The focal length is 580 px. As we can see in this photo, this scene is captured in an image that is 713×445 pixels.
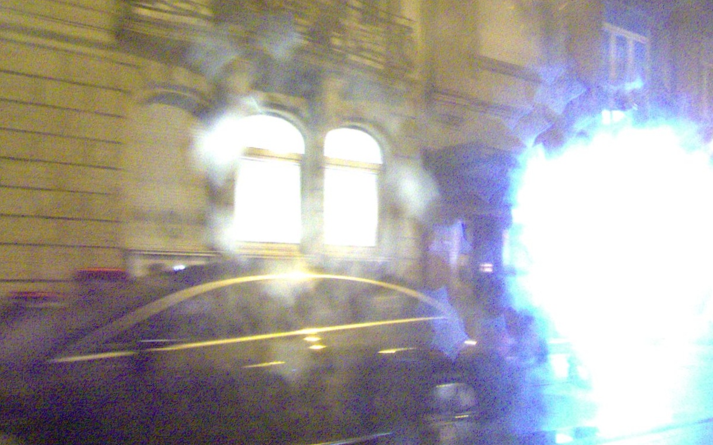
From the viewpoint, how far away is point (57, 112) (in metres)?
6.70

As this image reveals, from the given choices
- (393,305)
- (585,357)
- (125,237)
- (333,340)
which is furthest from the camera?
(585,357)

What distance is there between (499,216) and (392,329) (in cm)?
653

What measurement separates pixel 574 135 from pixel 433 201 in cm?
402

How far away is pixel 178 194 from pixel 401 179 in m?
3.54

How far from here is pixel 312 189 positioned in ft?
28.1

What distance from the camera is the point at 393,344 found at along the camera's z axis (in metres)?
4.16

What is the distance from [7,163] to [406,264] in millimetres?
5697

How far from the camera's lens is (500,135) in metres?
10.6

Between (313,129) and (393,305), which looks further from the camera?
(313,129)

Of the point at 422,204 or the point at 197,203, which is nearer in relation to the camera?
the point at 197,203

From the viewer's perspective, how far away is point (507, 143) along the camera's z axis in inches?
421

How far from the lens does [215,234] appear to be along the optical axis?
25.4ft

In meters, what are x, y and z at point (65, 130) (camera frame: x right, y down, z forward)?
(-3.44, -1.04, 6.77)

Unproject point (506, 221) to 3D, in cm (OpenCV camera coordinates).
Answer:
(266, -2, 1037)

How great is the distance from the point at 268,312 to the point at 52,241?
13.3ft

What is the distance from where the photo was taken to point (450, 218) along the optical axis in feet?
31.8

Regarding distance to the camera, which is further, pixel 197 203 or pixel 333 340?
pixel 197 203

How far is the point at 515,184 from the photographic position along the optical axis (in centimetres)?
1051

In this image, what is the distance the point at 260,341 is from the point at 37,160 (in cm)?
437

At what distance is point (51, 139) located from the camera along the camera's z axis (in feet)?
21.9

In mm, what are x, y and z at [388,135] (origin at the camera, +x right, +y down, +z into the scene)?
(503, -1336, 9384)

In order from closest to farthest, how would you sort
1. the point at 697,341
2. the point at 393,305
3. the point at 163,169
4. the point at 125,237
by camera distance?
the point at 393,305 < the point at 125,237 < the point at 163,169 < the point at 697,341
